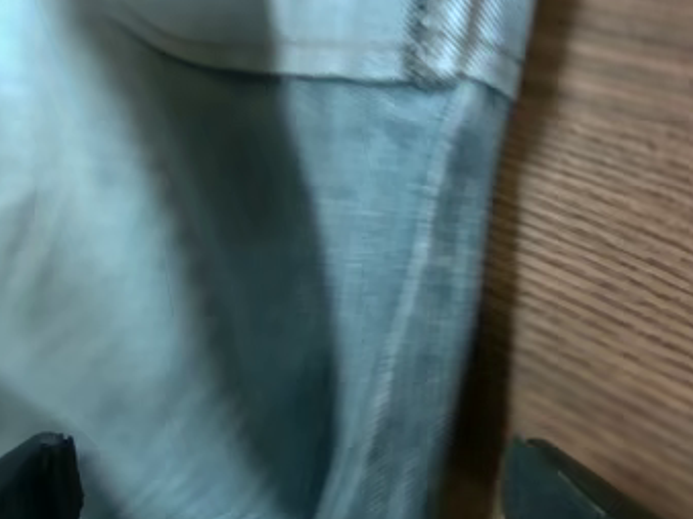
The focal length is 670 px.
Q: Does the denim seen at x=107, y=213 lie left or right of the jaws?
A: left
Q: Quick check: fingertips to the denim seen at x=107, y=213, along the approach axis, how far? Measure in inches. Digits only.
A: 2.1
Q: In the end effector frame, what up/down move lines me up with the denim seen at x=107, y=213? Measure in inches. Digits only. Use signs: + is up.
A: 0.6
